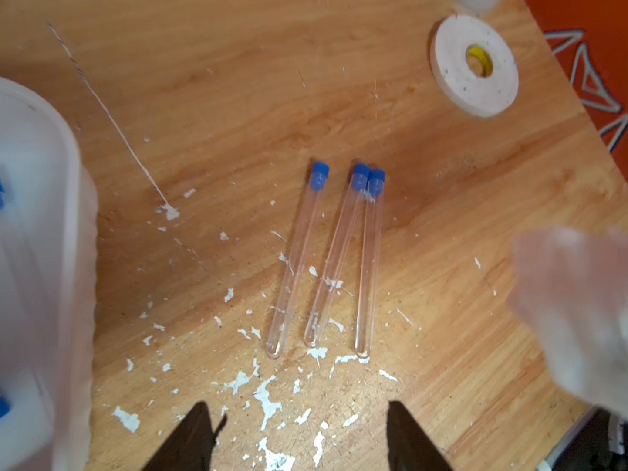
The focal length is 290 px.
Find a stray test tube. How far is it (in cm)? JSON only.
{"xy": [379, 176], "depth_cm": 27.6}
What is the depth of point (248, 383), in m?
0.223
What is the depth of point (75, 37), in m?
0.237
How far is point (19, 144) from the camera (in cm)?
19.8
